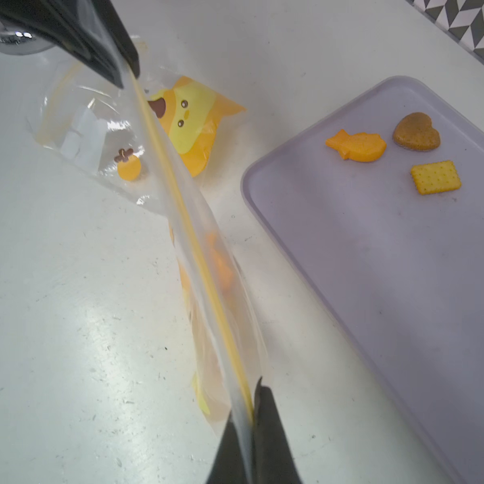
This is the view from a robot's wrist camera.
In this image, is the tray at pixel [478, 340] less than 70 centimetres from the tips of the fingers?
yes
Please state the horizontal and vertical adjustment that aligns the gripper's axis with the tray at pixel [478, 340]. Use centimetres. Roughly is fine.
right by 23, down by 10
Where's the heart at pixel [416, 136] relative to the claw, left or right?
right
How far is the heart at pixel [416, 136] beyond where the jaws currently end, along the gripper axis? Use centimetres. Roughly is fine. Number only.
29
